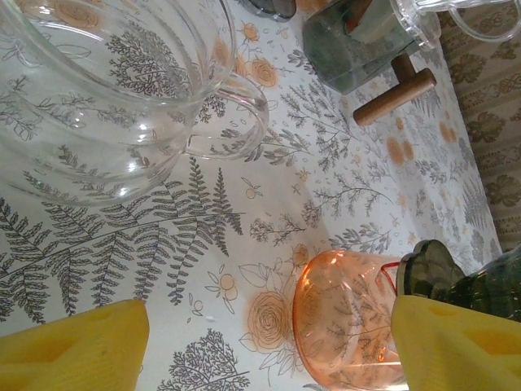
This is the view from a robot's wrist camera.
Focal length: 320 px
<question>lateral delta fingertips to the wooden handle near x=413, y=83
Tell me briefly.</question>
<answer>Estimate: 5.3 inches right.</answer>
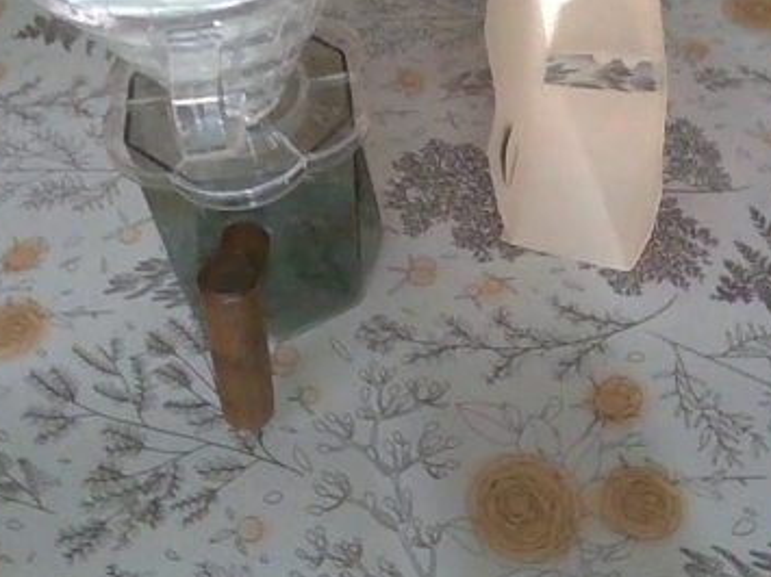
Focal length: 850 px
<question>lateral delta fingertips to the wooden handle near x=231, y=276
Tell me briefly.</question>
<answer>Estimate: 1.5 inches left.</answer>
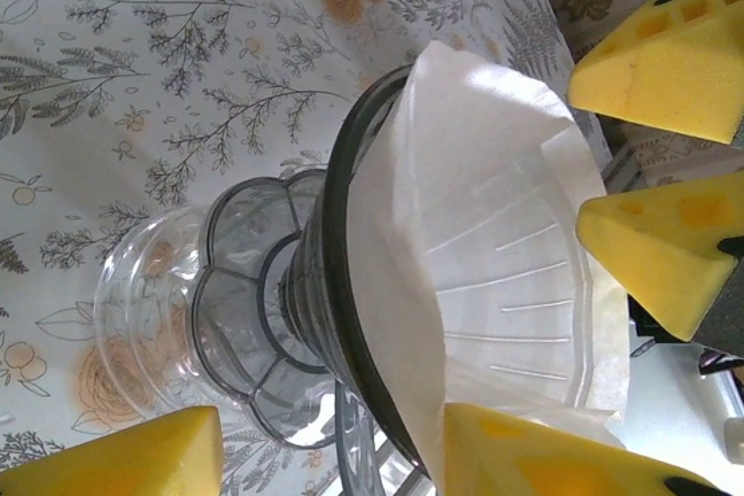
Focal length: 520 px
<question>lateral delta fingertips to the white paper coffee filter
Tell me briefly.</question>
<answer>Estimate: 2.0 inches right.</answer>
